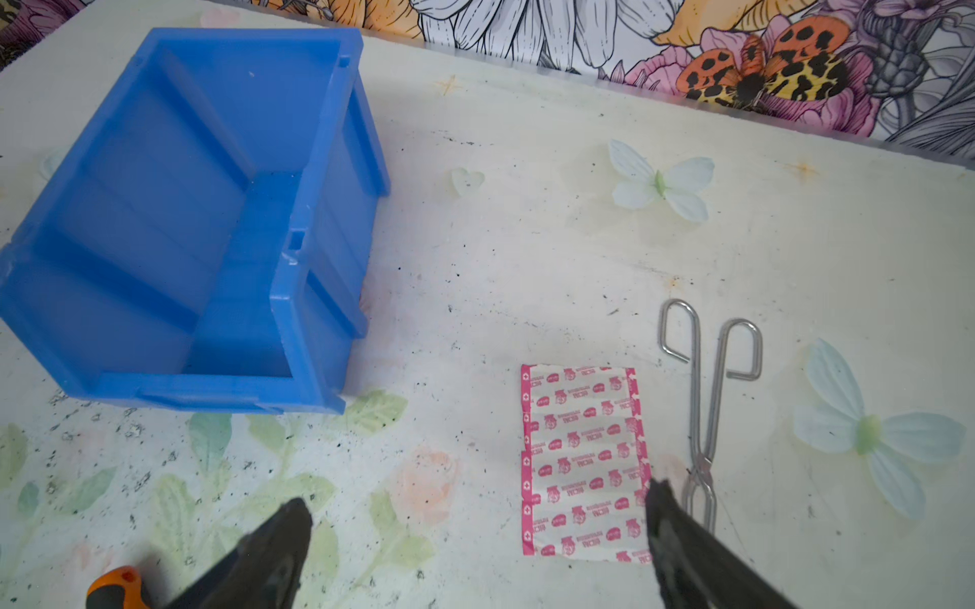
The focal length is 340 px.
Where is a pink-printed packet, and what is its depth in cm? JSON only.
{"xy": [584, 458], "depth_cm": 23.5}
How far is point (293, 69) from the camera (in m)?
0.25
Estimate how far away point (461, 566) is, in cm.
21.5
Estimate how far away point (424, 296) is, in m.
0.28
